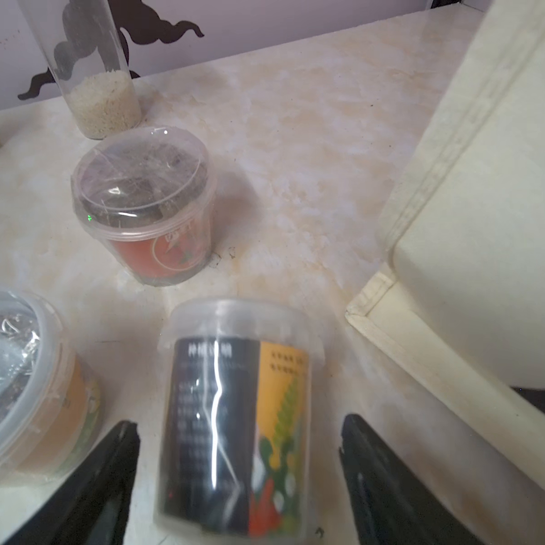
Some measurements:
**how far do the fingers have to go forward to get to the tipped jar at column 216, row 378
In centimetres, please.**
1.6 cm

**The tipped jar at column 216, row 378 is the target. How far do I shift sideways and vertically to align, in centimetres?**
left by 1.0 cm, then up by 0.8 cm

